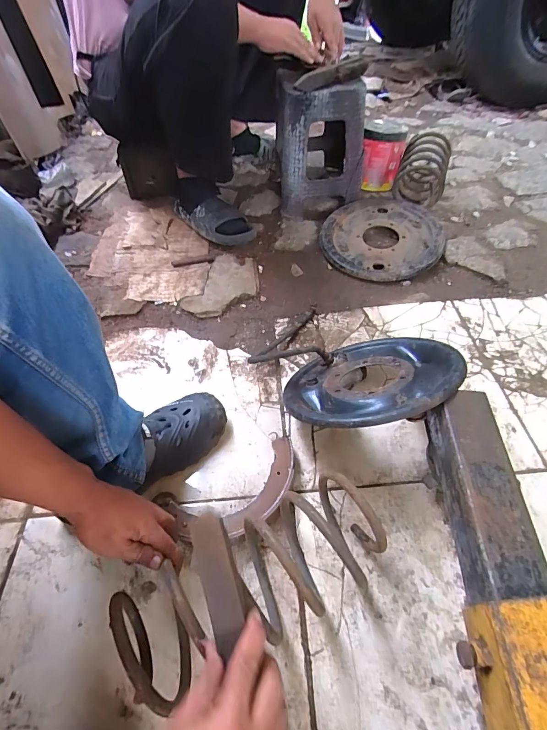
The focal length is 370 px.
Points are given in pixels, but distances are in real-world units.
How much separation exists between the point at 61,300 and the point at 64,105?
1.622 meters

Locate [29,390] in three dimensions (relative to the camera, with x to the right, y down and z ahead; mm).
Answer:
(-247, 26, 371)

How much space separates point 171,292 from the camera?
2.837 ft

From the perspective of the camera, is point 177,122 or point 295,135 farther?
point 295,135

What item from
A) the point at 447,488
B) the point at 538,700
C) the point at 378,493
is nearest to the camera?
the point at 538,700

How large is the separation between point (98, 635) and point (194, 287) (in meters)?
0.659

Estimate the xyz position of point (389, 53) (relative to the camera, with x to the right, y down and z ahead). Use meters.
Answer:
(0.670, -1.802, 2.123)

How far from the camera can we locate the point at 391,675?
422 millimetres

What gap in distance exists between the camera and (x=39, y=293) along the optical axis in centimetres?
34.3

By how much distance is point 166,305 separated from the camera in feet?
2.784

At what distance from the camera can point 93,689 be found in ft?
1.405

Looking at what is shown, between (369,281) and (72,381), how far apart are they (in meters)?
0.680

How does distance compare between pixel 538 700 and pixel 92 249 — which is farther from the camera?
pixel 92 249

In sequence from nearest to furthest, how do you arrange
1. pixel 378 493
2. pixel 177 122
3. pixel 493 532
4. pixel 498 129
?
pixel 493 532 < pixel 378 493 < pixel 177 122 < pixel 498 129

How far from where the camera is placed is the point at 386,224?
37.89 inches

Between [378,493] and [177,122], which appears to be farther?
[177,122]

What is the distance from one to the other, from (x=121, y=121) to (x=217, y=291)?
469 millimetres

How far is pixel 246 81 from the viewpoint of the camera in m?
1.053

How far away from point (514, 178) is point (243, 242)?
890 mm

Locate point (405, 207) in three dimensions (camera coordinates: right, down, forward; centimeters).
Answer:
(35.1, -42.0, 97.5)

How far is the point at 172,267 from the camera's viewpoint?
36.08 inches

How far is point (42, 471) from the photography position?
1.105 feet

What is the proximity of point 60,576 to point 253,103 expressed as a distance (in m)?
1.264
